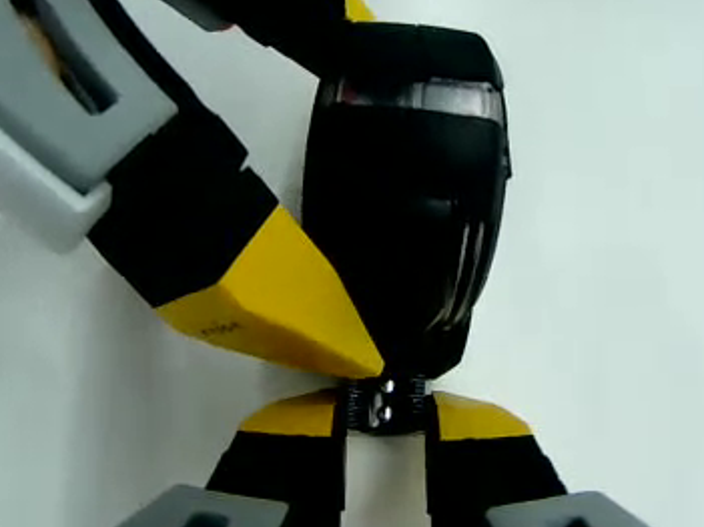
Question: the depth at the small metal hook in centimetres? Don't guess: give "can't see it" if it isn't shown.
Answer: 11.5 cm

